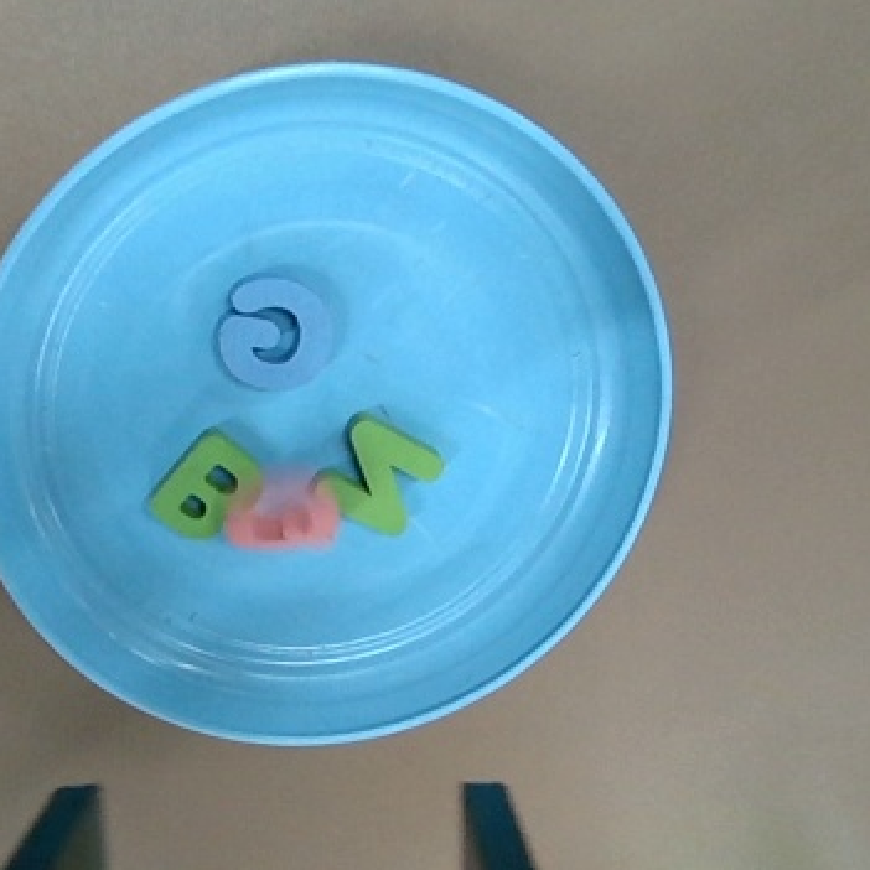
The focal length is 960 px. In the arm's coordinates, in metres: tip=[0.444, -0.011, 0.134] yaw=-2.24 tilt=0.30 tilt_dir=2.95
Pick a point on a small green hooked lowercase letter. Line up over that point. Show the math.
Small green hooked lowercase letter: pixel (192, 499)
Where the gripper would land: (238, 521)
Error right in the image ≈ -0.013 m
Error up in the image ≈ 0.005 m
Image right, in the arm's axes = (cos(yaw), sin(yaw)) = (cos(-2.24), sin(-2.24)) = (-0.620, -0.784)
Image up, in the arm's axes = (-sin(yaw), cos(yaw)) = (0.784, -0.620)
Move = error right × image right + error up × image up = -0.013 × (-0.620, -0.784) + 0.005 × (0.784, -0.620) = (0.012, 0.007) m
Goal = tip + move = (0.444, -0.011) + (0.012, 0.007) = (0.456, -0.004) m
Length of the move = √(0.012² + 0.007²) = 0.014 m
Lined up before the move (within 0.02 m)? 0.014 < 0.02, so yes
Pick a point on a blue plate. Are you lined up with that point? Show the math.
Blue plate: pixel (472, 273)
Where the gripper would land: (238, 521)
Error right in the image ≈ 0.070 m
Error up in the image ≈ 0.068 m
Image right, in the arm's axes = (cos(yaw), sin(yaw)) = (cos(-2.24), sin(-2.24)) = (-0.620, -0.784)
Image up, in the arm's axes = (-sin(yaw), cos(yaw)) = (0.784, -0.620)
Move = error right × image right + error up × image up = 0.070 × (-0.620, -0.784) + 0.068 × (0.784, -0.620) = (0.010, -0.097) m
Goal = tip + move = (0.444, -0.011) + (0.010, -0.097) = (0.454, -0.108) m
Length of the move = √(0.010² + (-0.097)²) = 0.098 m
Lined up (within 0.02 m)? 0.098 ≥ 0.02, so no
